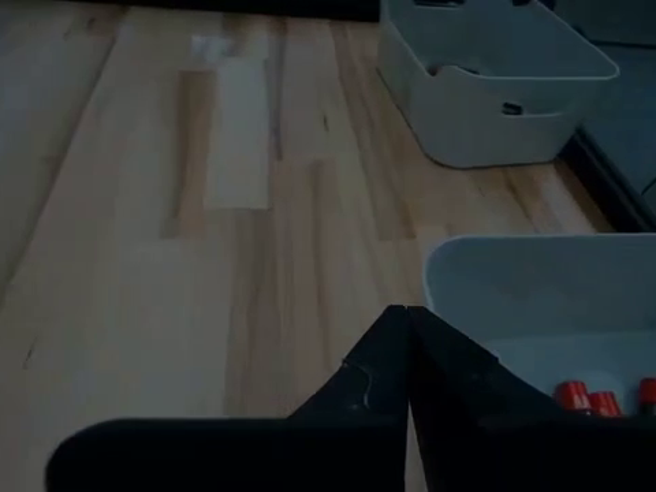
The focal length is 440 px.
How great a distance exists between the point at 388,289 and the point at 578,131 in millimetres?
226

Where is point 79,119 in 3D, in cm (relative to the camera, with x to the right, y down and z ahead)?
(-18.3, -9.4, 34.3)

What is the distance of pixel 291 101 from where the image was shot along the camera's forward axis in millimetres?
383

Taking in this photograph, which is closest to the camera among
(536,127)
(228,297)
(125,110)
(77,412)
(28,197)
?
(77,412)

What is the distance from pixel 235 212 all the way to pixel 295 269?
0.060 meters

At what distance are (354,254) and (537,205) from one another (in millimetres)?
151

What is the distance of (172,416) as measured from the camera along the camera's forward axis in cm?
20.4

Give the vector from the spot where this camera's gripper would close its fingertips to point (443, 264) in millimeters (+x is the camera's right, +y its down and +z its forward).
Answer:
(31, -11, 81)

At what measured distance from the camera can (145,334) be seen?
23.0 cm

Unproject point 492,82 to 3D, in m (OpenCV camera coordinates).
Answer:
(0.108, -0.107, 0.281)

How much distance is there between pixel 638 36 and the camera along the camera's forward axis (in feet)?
8.782

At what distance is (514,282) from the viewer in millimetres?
211

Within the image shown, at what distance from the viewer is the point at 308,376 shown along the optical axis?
221 millimetres

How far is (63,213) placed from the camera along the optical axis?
0.279m

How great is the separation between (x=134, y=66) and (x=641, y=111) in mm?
2478

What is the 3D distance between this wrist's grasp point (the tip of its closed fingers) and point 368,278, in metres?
0.156

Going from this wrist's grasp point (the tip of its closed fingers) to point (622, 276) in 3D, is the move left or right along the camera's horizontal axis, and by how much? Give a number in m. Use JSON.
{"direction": "right", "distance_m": 0.135}

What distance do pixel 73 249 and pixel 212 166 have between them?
10.3cm

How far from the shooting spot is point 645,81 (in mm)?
2313

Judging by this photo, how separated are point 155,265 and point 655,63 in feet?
10.577

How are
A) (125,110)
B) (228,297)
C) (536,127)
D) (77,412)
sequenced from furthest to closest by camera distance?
1. (125,110)
2. (536,127)
3. (228,297)
4. (77,412)

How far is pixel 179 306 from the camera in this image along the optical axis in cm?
24.2

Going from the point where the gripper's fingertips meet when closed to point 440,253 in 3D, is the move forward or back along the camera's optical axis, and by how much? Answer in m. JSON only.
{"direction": "forward", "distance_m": 0.074}

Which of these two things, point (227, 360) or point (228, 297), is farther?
point (228, 297)

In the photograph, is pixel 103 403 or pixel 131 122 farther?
pixel 131 122

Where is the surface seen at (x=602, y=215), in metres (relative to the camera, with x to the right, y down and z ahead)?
(0.207, -0.023, 0.318)
